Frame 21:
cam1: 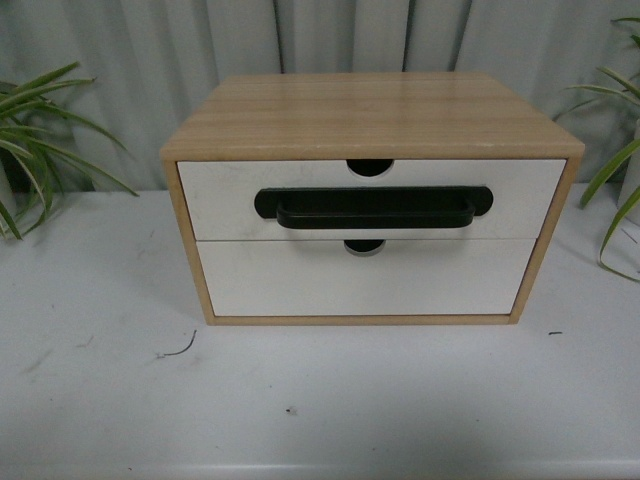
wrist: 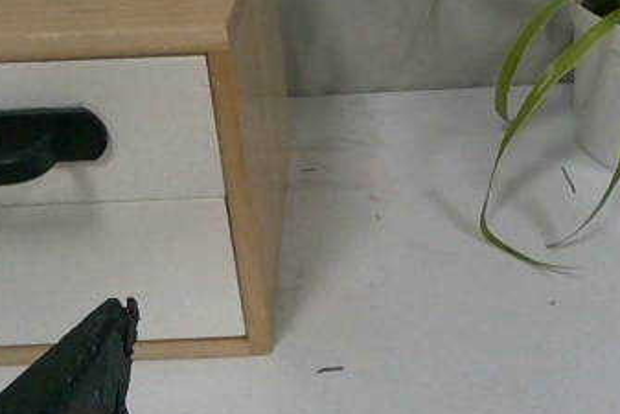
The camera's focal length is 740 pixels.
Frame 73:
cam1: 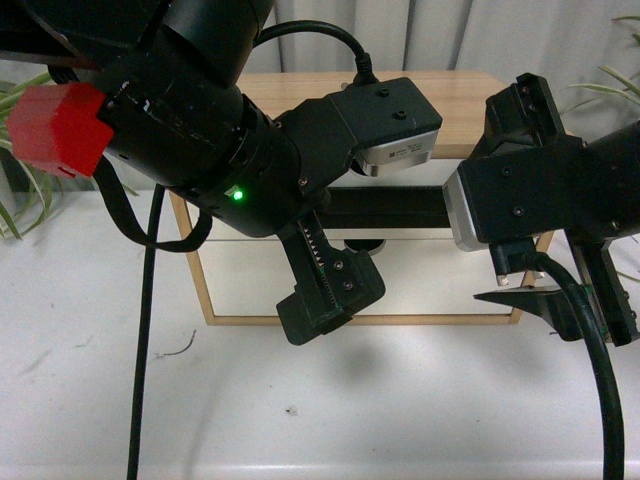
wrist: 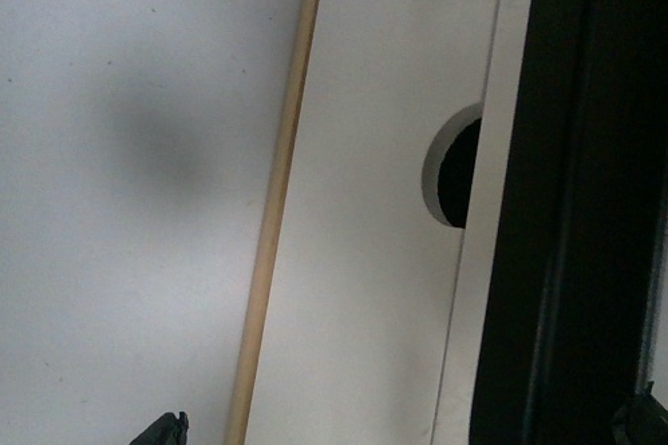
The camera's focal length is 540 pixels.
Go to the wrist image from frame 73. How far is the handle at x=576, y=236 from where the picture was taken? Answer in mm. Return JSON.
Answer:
{"estimate_mm": 102}
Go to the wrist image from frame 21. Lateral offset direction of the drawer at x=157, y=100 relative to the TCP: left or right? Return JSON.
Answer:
{"estimate": "left"}
